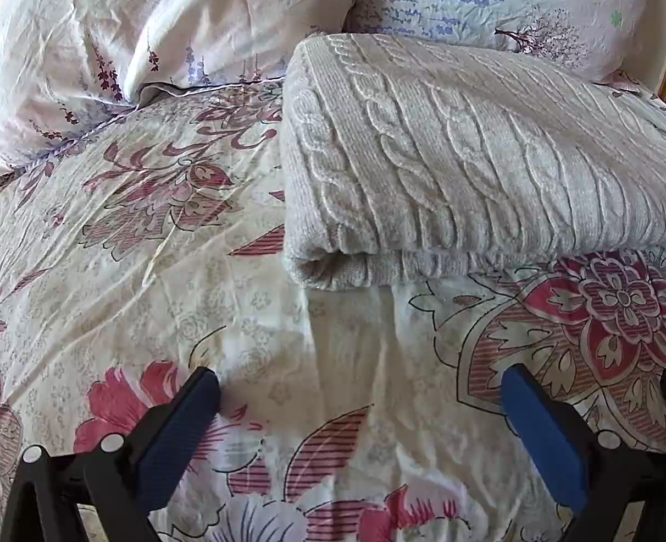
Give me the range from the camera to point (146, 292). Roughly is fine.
17 centimeters
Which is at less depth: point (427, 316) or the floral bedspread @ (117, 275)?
point (427, 316)
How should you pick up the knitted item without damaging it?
Grip a thick part of the fold gently and lift slowly, so the knit doesn't snag or unfold.
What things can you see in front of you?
I can see a folded cable-knit item, a floral bedspread and some patterned pillows.
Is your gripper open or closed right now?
My gripper is open, with its two fingers spread apart and nothing held between them.
